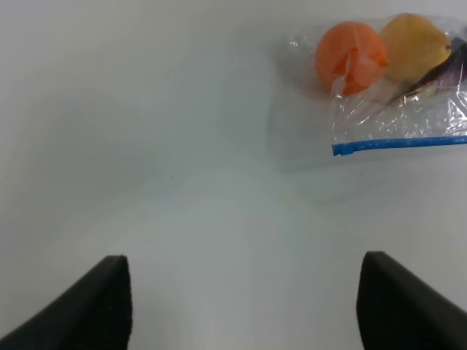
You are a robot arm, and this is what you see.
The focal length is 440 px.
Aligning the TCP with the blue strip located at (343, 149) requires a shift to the right.
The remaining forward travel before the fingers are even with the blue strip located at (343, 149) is 0.33 m.
